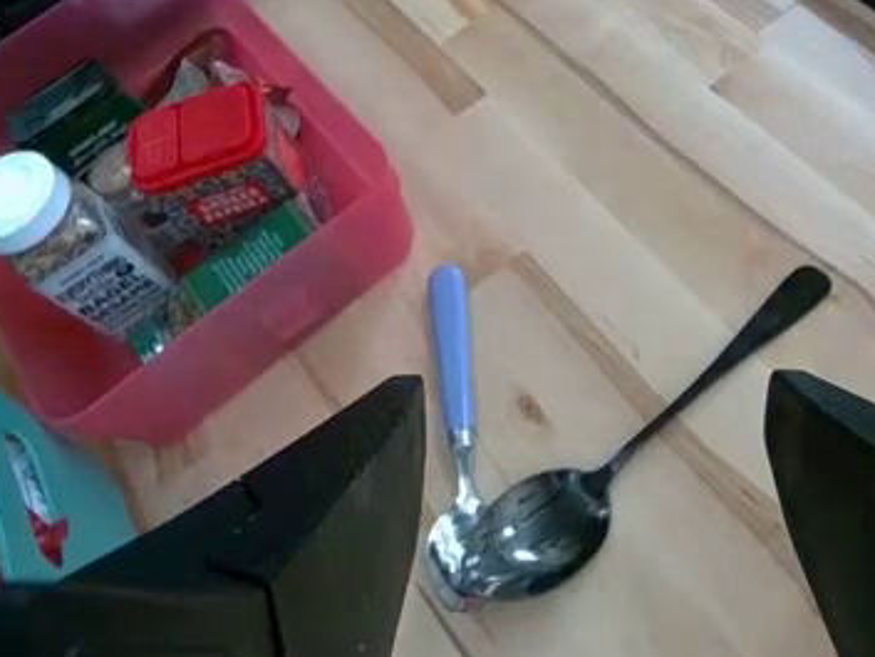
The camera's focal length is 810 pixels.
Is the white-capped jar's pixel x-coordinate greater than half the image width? no
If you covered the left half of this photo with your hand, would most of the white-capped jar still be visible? no
